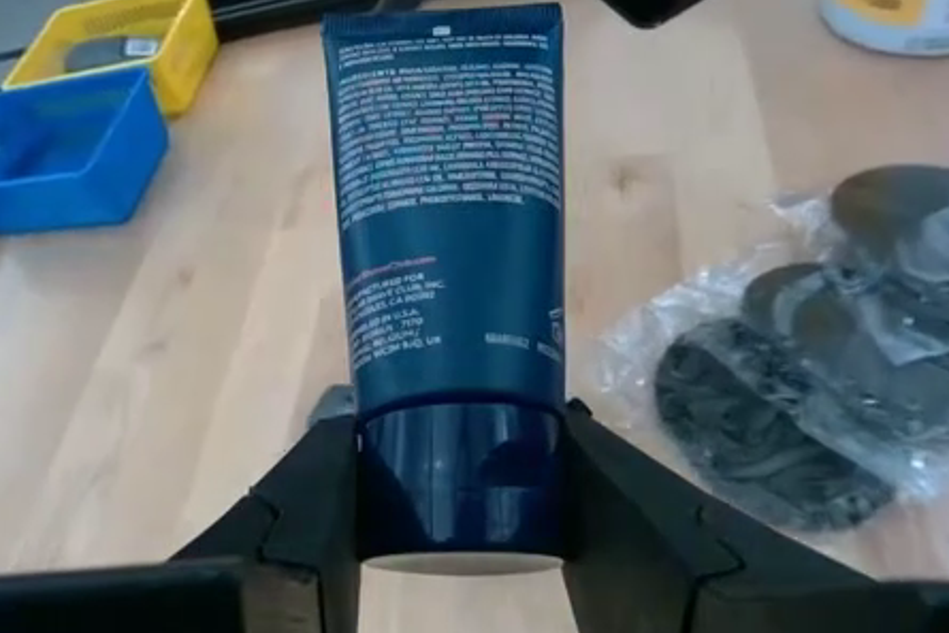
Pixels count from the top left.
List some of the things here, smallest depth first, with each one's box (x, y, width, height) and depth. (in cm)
- black disc: [655, 320, 239, 211]; 25.5 cm
- black disc: [740, 262, 87, 75]; 28.9 cm

